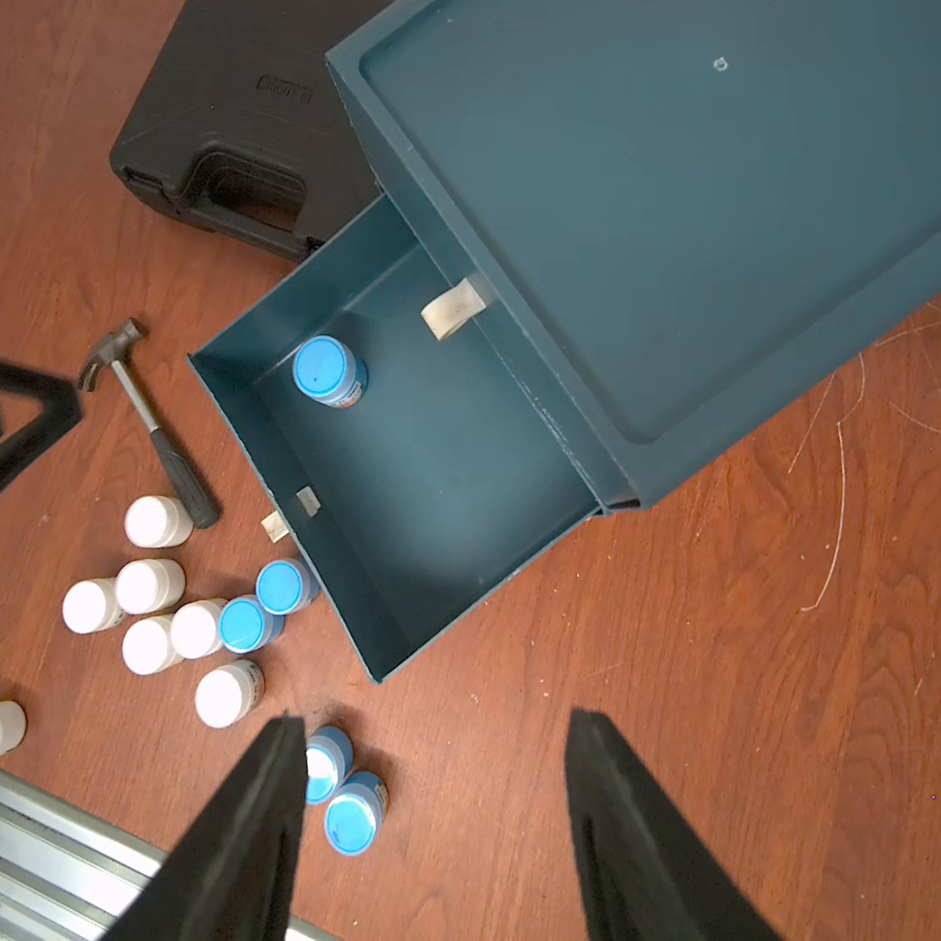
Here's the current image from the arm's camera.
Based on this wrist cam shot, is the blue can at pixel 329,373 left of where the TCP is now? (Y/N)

Y.

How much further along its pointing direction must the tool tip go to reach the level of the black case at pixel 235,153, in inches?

Around 14.4 inches to go.

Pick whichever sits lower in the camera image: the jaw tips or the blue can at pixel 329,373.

In the camera image, the jaw tips appear lower than the blue can at pixel 329,373.

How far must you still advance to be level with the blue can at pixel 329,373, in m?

Close to 0.243 metres.

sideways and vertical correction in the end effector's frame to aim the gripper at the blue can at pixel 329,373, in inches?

Move the gripper 2.7 inches left and 1.2 inches down.

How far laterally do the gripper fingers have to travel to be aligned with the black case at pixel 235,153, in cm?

About 14.8 centimetres left.

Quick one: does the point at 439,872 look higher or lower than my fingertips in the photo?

In the photo, the point at 439,872 appears lower than the fingertips.

